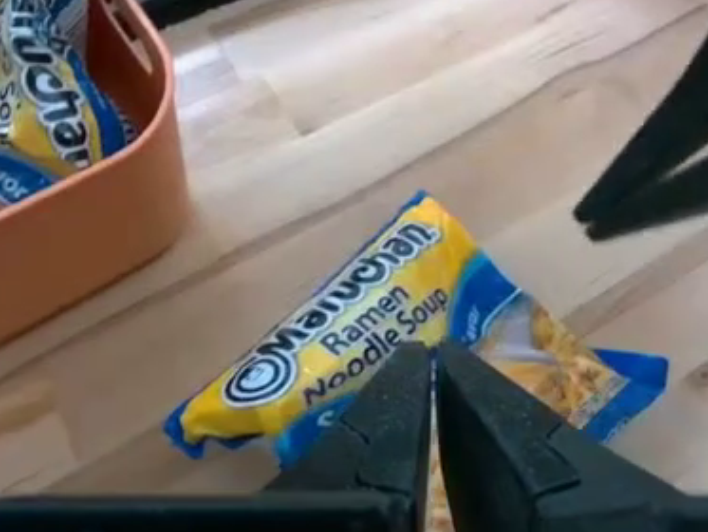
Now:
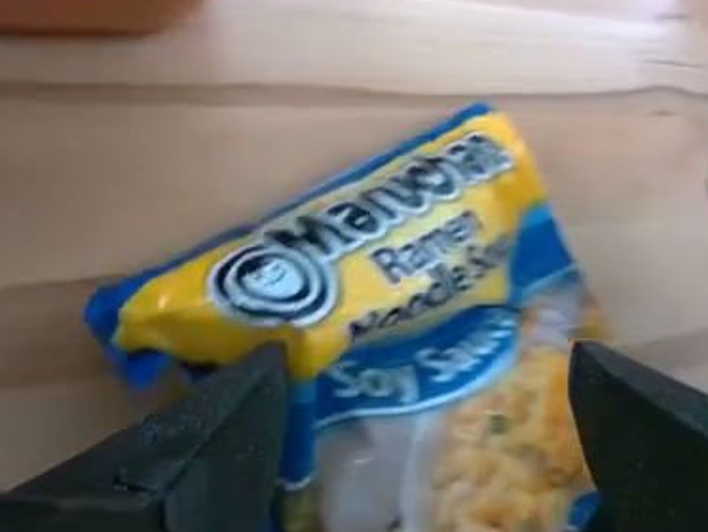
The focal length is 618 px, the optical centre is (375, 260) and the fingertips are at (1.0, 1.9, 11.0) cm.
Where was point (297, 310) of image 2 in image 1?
[269, 391]
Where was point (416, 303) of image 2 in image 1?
[354, 364]
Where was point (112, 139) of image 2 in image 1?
[169, 322]
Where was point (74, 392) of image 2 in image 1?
[202, 475]
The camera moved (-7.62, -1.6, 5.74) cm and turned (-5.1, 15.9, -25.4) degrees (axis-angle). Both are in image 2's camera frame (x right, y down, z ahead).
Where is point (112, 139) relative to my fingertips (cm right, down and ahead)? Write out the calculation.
Same point in image 1: (169, 322)
Lens distortion: small
With the camera's turn undone = (169, 322) rotated by (5.1, -15.9, 25.4) degrees = (-37, 123)
Shift in x = -37 - 112 = -149 px
Pixels from centre = -37 - 375 = -412 px
Depth = (focal length * move right - pixels from centre * move ahead) / shift = (618 * (-7.62) - (-412) * 5.74) / (-149) = (-4709.16 - (-2364.88)) / (-149) = -2344.28 / (-149) = 15.7 cm
Right of the camera = (x - centre x) * depth / focal length = (112 - 375) * 15.7 / 618 = -6.7 cm
Down from the camera = (y - centre y) * depth / focal length = (139 - 260) * 15.7 / 618 = -3.1 cm
From the fingertips = (right, down, depth) - fingertips = (-6.7, -3.1, 15.7) - (1.0, 1.9, 11.0) = (-7.7, -5.0, 4.7) cm
Would the fingertips close on that exact spot? no
